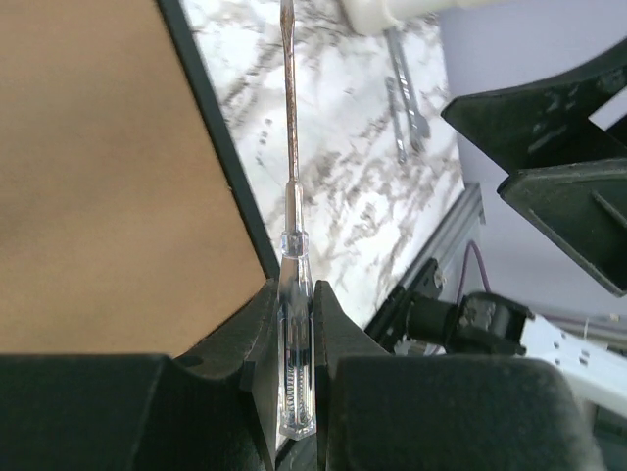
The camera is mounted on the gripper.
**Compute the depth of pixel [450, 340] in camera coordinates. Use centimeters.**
Approximately 47.1 cm.

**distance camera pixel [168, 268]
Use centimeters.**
Roughly 26.0 cm.

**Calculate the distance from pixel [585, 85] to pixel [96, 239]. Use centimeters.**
It comes to 28.6 cm.

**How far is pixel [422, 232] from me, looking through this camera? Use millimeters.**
570 mm from the camera.

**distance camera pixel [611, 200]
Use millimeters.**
Looks like 154 mm.

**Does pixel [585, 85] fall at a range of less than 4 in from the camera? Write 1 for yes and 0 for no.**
0

